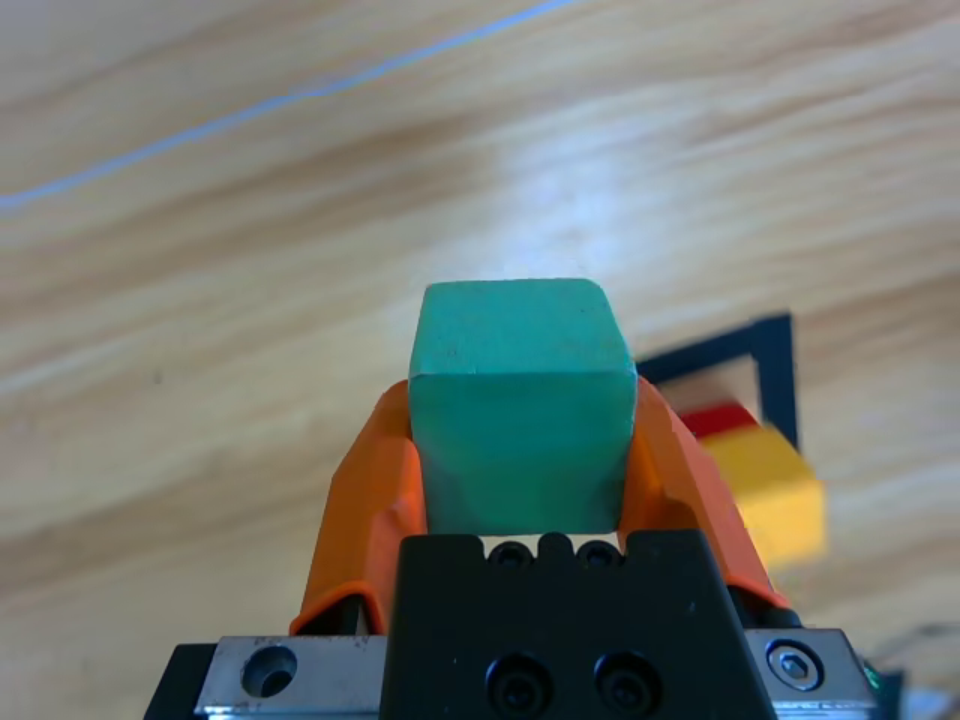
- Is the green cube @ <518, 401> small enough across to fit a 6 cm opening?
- yes
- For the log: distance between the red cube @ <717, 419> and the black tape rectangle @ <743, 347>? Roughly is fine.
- 4 cm
